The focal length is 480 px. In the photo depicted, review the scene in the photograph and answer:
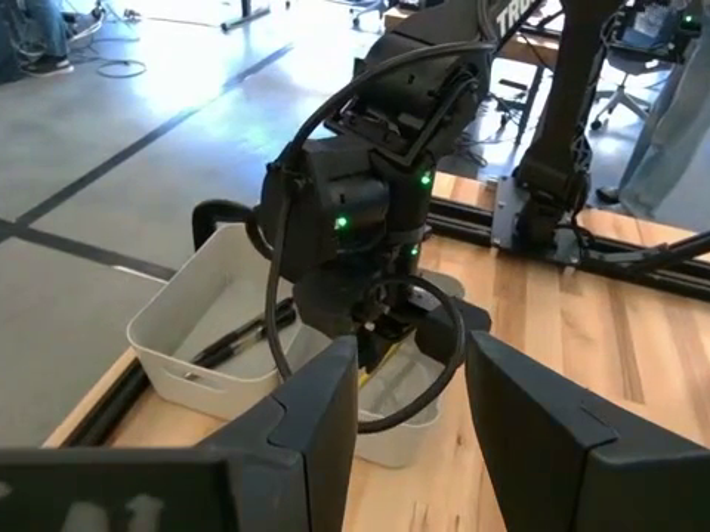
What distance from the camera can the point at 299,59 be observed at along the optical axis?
3.852m

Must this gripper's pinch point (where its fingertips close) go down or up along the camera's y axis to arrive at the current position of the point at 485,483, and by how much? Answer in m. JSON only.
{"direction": "down", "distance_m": 0.174}

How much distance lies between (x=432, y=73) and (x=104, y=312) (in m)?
1.657

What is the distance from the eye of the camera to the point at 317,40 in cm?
426.2

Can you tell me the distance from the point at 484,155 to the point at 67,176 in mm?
2106

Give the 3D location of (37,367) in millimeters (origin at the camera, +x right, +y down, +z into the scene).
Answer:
(-963, 308, 1463)

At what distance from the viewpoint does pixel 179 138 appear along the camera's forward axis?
2.677m

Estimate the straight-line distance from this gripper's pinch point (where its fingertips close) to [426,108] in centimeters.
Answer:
22.1

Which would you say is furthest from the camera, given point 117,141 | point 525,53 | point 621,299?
point 117,141

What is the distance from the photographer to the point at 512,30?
32.6 centimetres

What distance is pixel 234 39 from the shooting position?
4.096 m

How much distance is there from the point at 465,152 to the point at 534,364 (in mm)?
2673

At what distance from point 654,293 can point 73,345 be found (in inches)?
62.97

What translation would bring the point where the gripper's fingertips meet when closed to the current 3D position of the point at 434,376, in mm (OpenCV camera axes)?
(71, 96, 392)

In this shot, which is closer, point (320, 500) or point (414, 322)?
point (320, 500)

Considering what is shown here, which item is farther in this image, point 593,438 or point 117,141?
point 117,141

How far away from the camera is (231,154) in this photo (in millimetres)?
2577

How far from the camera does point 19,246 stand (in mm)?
1879

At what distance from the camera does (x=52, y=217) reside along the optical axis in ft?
6.690

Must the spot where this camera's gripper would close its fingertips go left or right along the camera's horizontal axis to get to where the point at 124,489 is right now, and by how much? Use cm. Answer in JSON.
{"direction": "left", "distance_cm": 3.0}

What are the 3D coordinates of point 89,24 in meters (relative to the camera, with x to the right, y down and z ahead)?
(-2.081, -1.896, 3.792)

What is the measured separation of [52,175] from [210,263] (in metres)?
2.221

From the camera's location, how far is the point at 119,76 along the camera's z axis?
10.754ft

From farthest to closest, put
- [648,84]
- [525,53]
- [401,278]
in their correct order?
[648,84] > [525,53] > [401,278]

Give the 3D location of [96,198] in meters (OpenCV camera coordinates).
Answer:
(-1.159, -0.302, 2.173)

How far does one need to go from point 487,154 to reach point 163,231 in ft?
5.633

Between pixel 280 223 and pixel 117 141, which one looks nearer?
pixel 280 223
